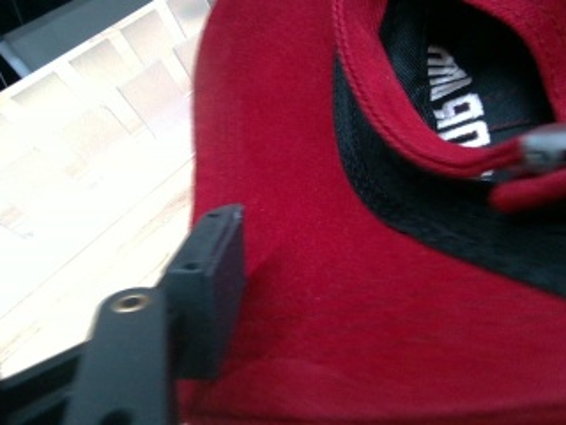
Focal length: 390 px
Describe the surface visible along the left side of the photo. It is a pale, brightly lit surface with a pattern of whitish squares along its upper part.
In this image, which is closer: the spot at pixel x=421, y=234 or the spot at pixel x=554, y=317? spot at pixel x=554, y=317
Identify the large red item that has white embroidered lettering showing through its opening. It is a red baseball cap, seen from the back.
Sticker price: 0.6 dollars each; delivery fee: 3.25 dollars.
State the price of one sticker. One sticker costs 0.6 dollars.
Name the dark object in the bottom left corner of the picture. A black gripper
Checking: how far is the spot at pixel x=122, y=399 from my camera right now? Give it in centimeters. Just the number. 4.6
